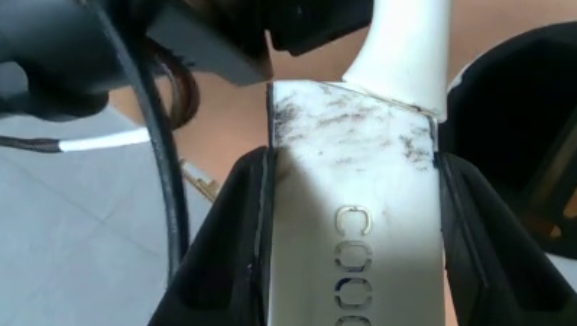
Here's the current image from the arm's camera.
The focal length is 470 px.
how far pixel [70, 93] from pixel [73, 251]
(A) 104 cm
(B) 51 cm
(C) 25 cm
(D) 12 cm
(A) 104 cm
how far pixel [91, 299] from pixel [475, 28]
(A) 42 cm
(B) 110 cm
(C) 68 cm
(B) 110 cm
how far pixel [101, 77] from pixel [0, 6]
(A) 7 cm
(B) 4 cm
(B) 4 cm
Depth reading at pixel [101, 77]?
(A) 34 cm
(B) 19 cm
(B) 19 cm
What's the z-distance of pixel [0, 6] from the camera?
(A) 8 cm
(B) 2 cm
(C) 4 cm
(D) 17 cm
(D) 17 cm
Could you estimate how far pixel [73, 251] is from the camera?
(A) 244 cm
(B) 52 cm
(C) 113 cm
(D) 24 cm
(C) 113 cm
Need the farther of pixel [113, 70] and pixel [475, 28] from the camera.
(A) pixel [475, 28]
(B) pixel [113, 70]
(A) pixel [475, 28]
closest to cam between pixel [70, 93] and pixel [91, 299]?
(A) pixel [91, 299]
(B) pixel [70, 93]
(B) pixel [70, 93]
